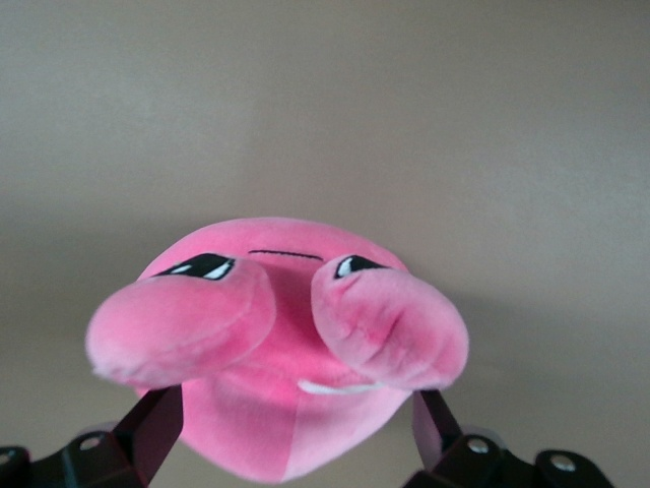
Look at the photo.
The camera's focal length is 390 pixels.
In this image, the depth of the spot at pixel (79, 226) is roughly 0.30 m.
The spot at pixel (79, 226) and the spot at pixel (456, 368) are 0.29 m apart.
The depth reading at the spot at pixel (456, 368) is 0.14 m.
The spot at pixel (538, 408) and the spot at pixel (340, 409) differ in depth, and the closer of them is the spot at pixel (340, 409).
